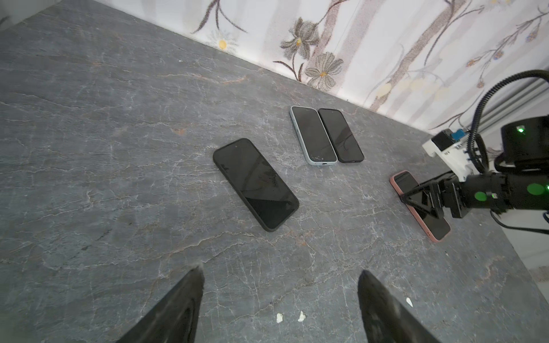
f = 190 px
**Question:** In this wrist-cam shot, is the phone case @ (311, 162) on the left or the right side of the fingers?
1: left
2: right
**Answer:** 2

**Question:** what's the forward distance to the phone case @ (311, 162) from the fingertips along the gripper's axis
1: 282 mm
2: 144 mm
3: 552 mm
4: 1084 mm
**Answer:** 1

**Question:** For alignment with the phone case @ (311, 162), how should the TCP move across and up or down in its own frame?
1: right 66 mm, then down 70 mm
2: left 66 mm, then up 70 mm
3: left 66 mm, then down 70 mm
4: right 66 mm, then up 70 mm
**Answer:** 1

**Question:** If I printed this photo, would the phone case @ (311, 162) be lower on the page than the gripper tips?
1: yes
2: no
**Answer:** 2

